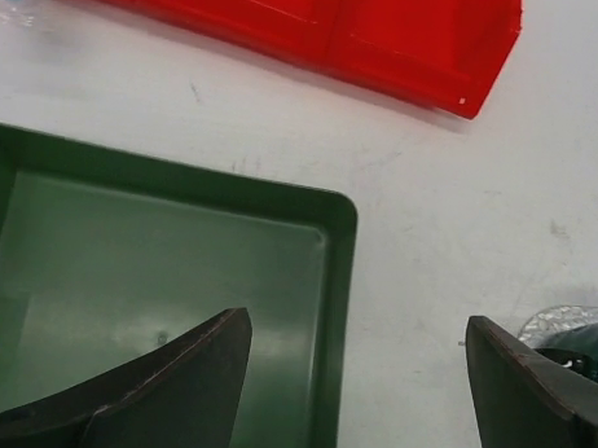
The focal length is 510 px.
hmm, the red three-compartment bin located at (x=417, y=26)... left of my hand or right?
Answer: I'm going with right.
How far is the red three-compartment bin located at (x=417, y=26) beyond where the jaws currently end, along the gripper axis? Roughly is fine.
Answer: The red three-compartment bin located at (x=417, y=26) is 33 cm ahead.
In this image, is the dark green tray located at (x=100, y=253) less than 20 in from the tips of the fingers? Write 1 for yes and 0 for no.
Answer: 1
